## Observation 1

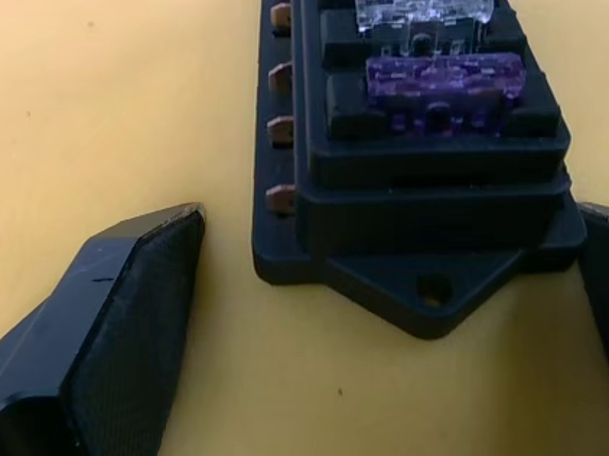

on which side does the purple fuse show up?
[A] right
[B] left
A
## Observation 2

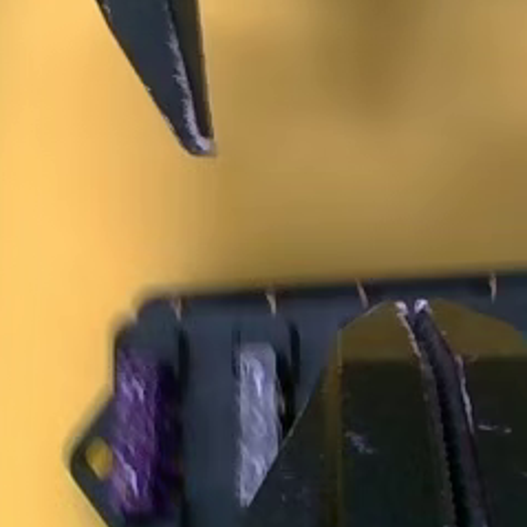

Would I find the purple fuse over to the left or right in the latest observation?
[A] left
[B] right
A
